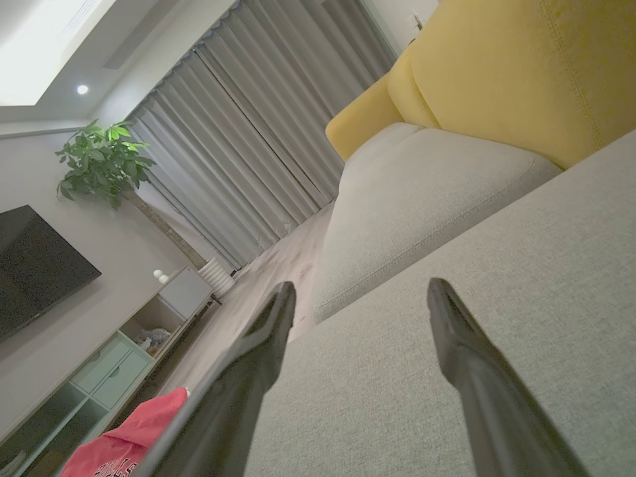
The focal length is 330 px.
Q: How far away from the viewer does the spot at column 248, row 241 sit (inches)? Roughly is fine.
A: In camera coordinates, the spot at column 248, row 241 has a depth of 163 inches.
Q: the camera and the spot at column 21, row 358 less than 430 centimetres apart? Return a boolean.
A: True
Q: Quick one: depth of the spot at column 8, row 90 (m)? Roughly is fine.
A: The range from the camera to the spot at column 8, row 90 is 2.83 metres.
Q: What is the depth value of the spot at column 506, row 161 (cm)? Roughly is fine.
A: In camera coordinates, the spot at column 506, row 161 has a depth of 59 centimetres.
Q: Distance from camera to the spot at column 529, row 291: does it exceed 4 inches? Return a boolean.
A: True
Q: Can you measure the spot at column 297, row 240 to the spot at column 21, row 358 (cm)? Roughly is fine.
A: From the spot at column 297, row 240 to the spot at column 21, row 358 it is 216 centimetres.
